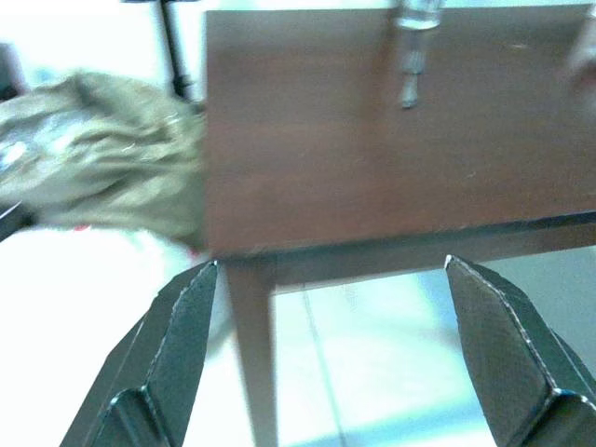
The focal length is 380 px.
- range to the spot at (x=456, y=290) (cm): 10.3
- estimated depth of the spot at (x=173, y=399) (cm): 7.4
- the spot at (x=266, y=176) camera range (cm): 31.0
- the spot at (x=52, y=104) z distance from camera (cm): 92.0
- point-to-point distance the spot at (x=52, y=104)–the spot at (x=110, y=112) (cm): 13.9
